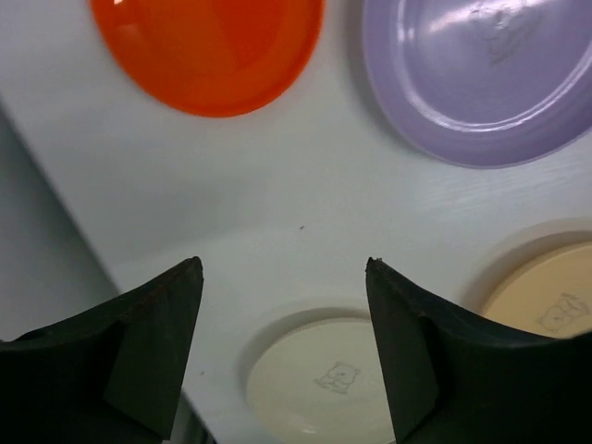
If the photo were rotated a quarter turn clockwise, would the lavender plate seen at [482, 82] end up nearer the top or bottom?

bottom

Would turning the camera right reduce the error in centring the pale yellow plate seen at [546, 300]?

yes

